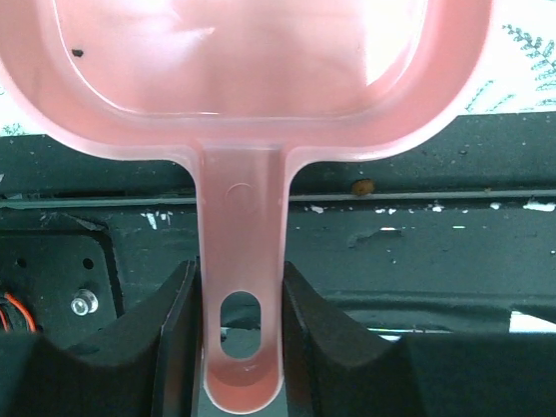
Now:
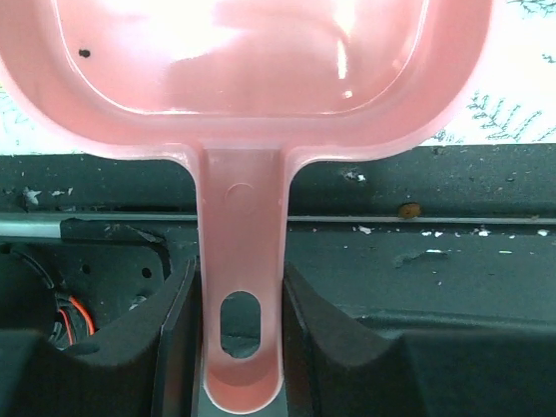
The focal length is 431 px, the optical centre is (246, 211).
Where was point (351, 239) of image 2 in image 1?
[304, 219]
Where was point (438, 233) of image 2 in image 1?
[392, 210]
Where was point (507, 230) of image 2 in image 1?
[460, 205]
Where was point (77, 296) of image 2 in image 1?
[13, 292]
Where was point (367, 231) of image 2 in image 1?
[320, 210]
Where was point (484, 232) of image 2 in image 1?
[438, 207]
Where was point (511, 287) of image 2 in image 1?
[465, 262]
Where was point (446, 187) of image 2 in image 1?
[399, 162]
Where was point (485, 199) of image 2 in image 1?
[438, 173]
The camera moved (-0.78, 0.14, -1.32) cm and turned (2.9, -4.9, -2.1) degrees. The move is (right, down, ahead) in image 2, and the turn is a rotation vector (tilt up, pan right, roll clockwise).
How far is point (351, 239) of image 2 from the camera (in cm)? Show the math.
Same point in image 1: (304, 219)
Lens distortion: small
With the camera's turn undone = (304, 219) rotated by (-2.9, 4.9, 2.1) degrees = (341, 244)
Shift in x = 341 − 351 = -10 px
Pixels from centre = 341 − 246 = 95 px
Depth = (focal length × move right − pixels from centre × move ahead) ÷ shift = (431 × (-0.78) − 95 × (-1.32)) ÷ (-10) = (-336.18 − (-125.4)) ÷ (-10) = -210.78 ÷ (-10) = 21.1 cm
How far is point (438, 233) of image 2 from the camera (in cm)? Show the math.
Same point in image 1: (392, 210)
Lens distortion: small
With the camera's turn undone = (392, 210) rotated by (-2.9, 4.9, 2.1) degrees = (434, 238)
Shift in y = 238 − 233 = 5 px, too small to triangulate
Depth ≈ 19.0 cm
